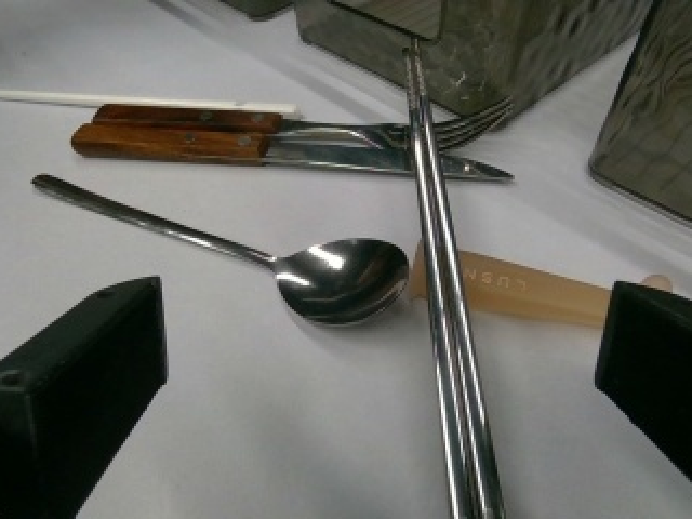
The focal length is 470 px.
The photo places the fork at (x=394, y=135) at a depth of 215 millimeters.
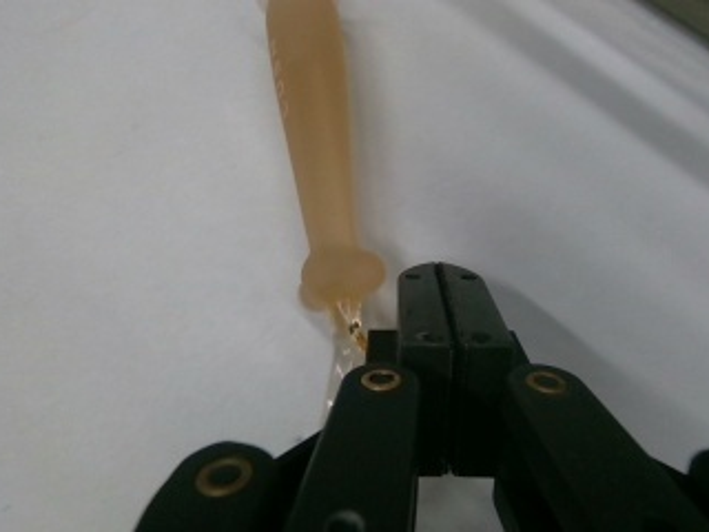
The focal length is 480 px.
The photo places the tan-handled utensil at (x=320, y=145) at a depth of 120 millimeters.
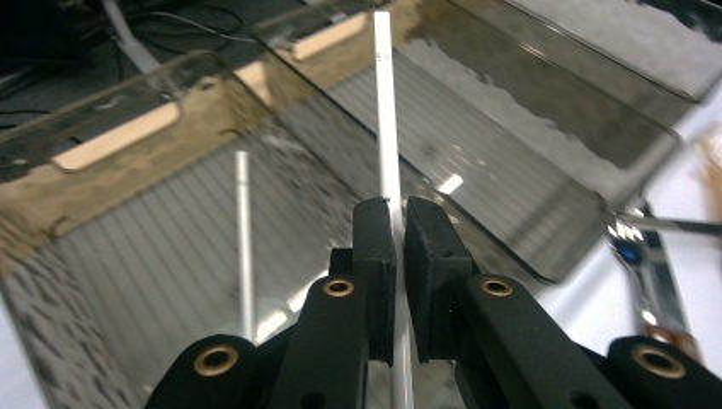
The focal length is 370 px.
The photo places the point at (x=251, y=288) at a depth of 239 millimeters.
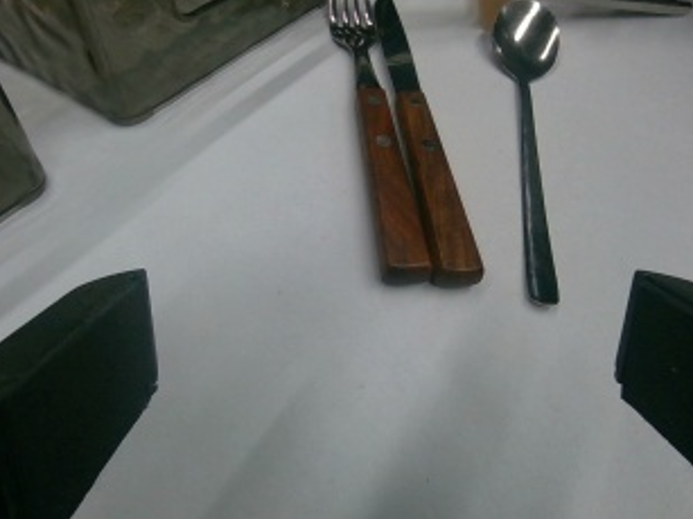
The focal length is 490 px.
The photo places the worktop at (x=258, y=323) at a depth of 151 millimeters.
